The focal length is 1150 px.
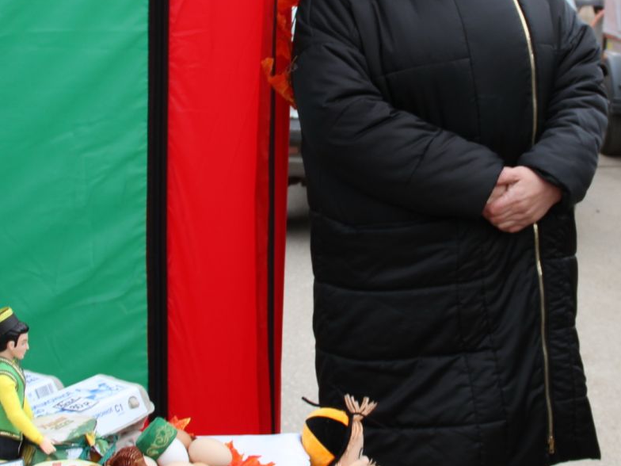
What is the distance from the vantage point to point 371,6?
2.25 metres

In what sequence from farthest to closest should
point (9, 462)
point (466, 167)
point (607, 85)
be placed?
point (607, 85) > point (466, 167) > point (9, 462)

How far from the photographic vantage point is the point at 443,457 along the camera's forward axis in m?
2.32

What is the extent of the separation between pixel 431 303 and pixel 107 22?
3.29 feet

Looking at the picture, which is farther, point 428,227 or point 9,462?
point 428,227

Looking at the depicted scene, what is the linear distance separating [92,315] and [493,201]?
1048 millimetres

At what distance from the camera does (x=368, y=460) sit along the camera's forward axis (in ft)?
6.79

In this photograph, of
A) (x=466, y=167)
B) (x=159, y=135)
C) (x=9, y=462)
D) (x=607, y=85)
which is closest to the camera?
(x=9, y=462)

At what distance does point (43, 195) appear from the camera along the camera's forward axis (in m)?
2.73

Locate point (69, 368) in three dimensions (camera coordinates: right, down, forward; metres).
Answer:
(-0.57, 0.32, 2.82)

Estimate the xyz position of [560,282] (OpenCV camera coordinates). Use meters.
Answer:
(0.52, 0.10, 2.36)

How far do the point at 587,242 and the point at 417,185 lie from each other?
209 inches

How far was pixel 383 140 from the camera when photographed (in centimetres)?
220

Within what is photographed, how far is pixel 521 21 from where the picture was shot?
2.30 m

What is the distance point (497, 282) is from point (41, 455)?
96 cm

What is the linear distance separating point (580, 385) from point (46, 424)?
110cm

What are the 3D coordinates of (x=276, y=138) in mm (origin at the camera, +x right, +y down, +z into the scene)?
(-79, -222, 2713)

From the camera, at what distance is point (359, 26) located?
7.38ft

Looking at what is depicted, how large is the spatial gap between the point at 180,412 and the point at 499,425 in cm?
84

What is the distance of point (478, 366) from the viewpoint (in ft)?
7.60

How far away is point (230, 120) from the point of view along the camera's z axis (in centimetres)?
264

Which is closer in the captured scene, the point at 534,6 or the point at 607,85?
the point at 534,6

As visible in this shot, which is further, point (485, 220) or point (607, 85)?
point (607, 85)
